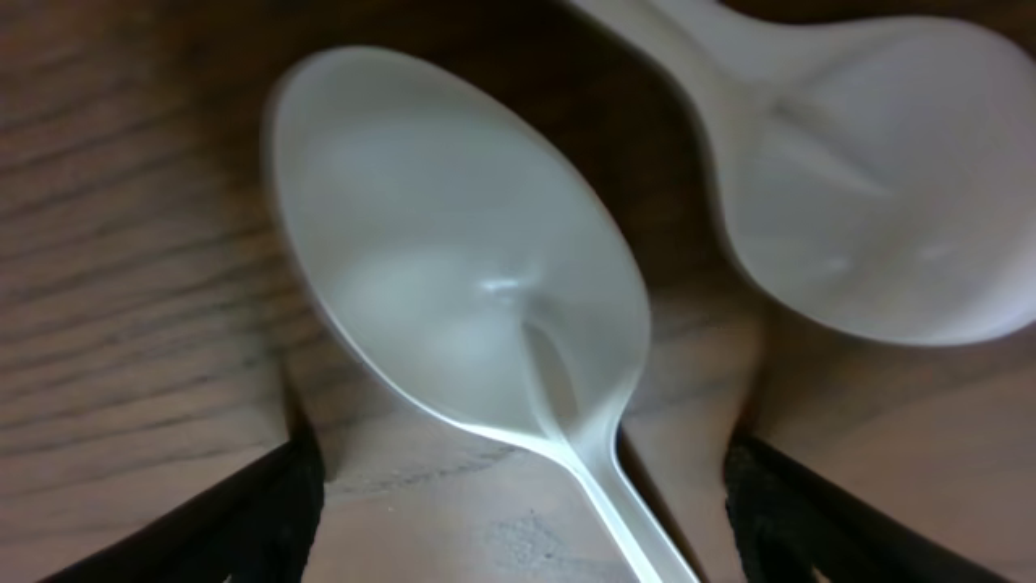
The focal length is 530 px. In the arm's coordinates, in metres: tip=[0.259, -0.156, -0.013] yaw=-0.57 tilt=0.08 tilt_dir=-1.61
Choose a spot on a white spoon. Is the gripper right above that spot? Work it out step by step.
White spoon: at (465, 259)
Going straight down, the gripper lands at: (511, 471)
Error right in the image ≈ -0.006 m
Error up in the image ≈ 0.043 m
Image right, in the arm's axes = (cos(yaw), sin(yaw)) = (cos(-0.57), sin(-0.57)) = (0.842, -0.540)
Image up, in the arm's axes = (-sin(yaw), cos(yaw)) = (0.540, 0.842)
Move = error right × image right + error up × image up = -0.006 × (0.842, -0.540) + 0.043 × (0.540, 0.842) = (0.018, 0.039) m
New position = tip + move = (0.259, -0.156) + (0.018, 0.039) = (0.277, -0.117) m
Distance to move = √(0.018² + 0.039²) = 0.043 m
Lined up (within 0.02 m)? 0.043 ≥ 0.02, so no
